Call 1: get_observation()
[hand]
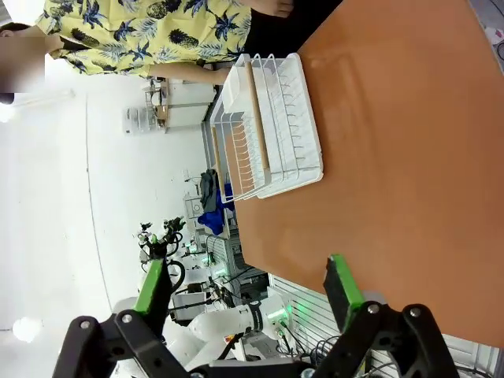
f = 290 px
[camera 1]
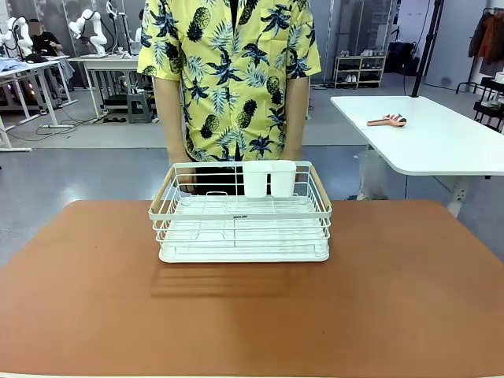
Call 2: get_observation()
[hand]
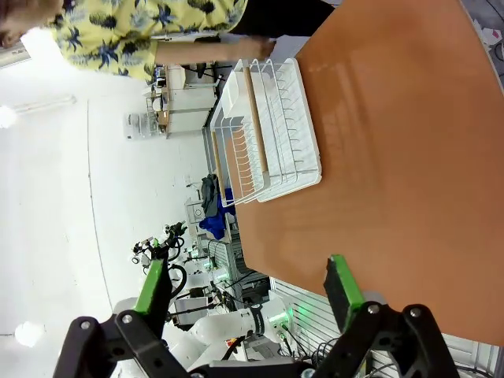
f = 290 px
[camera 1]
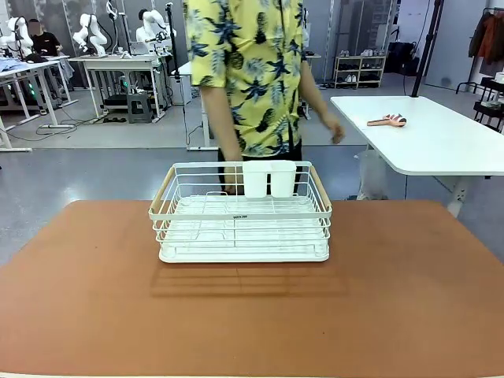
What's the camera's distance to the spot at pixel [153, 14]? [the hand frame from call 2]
approx. 0.72 meters
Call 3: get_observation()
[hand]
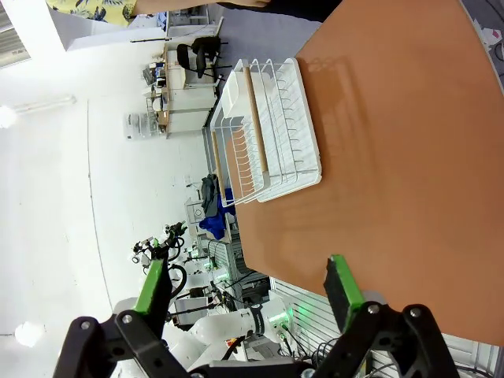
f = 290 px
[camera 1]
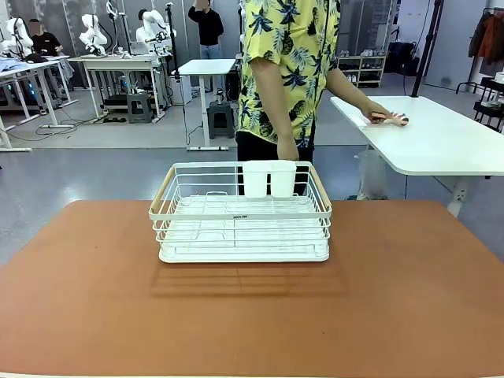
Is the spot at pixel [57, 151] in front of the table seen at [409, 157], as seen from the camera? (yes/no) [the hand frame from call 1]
no
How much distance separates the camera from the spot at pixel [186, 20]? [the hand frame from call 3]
approx. 4.20 meters
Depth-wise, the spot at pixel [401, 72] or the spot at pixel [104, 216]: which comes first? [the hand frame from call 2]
the spot at pixel [401, 72]
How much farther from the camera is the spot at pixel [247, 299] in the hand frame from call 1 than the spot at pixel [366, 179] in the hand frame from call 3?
1.78 meters
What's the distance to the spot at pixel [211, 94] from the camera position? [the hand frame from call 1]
approx. 4.96 meters
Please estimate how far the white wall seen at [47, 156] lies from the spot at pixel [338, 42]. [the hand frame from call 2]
approx. 5.54 meters
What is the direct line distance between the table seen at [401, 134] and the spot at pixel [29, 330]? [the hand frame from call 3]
approx. 6.16 meters
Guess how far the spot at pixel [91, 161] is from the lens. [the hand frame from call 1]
approx. 4.67 meters
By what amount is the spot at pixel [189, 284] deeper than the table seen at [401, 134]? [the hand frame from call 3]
approx. 1.71 meters
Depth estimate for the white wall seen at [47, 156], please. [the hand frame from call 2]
approx. 4.33 meters
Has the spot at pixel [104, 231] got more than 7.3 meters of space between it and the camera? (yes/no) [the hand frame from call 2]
no
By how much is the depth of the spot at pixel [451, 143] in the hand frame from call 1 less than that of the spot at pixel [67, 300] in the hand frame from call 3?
3.89 meters
